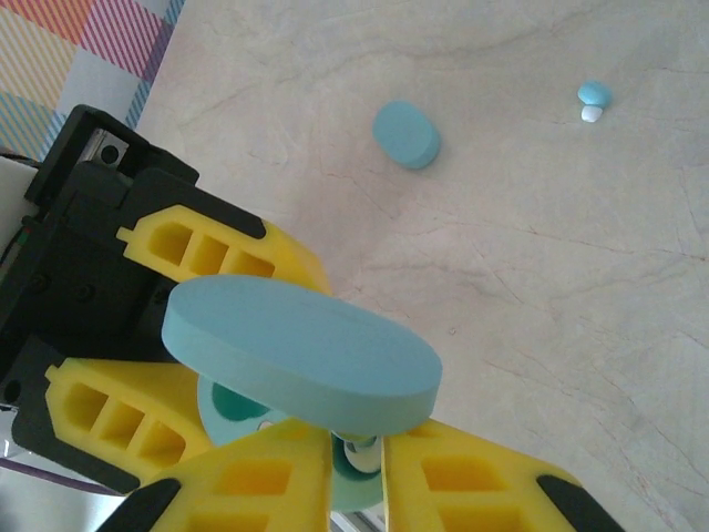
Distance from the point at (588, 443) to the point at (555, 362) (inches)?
2.1 inches
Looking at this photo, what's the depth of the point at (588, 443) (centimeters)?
27.7 centimeters
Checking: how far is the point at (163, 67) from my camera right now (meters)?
0.575 meters
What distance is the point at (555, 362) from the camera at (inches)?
11.5 inches
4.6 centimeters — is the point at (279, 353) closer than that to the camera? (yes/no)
no
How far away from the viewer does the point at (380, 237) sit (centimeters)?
37.4 centimeters
